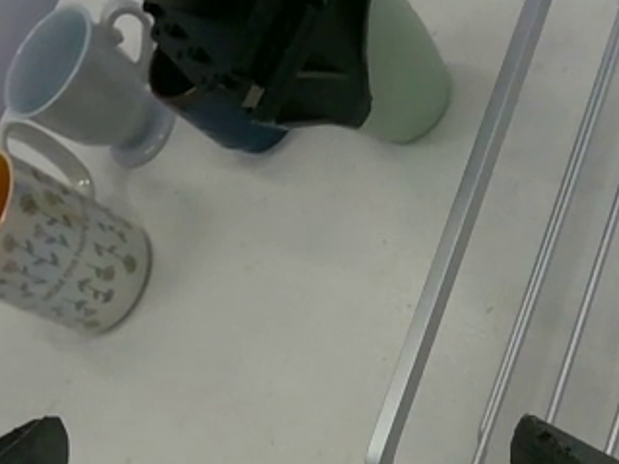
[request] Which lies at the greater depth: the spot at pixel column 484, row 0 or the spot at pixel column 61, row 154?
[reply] The spot at pixel column 61, row 154.
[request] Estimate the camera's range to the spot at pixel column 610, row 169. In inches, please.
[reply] 14.7 in.
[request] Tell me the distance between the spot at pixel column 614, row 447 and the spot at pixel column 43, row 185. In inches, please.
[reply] 13.7 in.
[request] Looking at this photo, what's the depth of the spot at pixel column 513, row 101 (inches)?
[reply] 12.0 in.
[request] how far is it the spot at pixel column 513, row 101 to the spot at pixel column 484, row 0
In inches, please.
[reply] 6.9 in.
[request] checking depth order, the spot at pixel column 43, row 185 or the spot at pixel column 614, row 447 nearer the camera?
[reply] The spot at pixel column 614, row 447.
